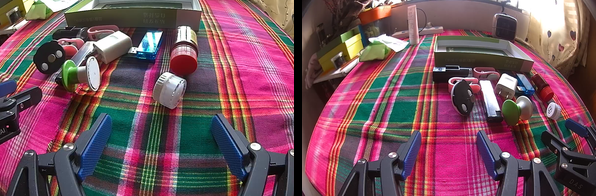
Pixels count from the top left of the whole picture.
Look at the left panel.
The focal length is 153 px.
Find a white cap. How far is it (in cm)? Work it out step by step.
Position in the image: (170, 89)
Edge pixels: (162, 105), (175, 75)
Size in pixels = √((175 - 162)² + (105 - 75)²) = 33 px
True size ≈ 2.6 cm
Depth = focal length × true size / size in pixels = 153 × 2.6 / 33 = 12.1 cm
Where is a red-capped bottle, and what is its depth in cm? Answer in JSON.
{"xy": [183, 52], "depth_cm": 14.2}
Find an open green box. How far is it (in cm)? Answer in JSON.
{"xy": [134, 15], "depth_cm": 22.2}
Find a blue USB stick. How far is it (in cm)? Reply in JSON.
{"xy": [149, 46], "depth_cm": 17.5}
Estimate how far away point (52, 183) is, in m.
0.075
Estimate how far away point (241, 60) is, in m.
0.181
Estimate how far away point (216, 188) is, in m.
0.080
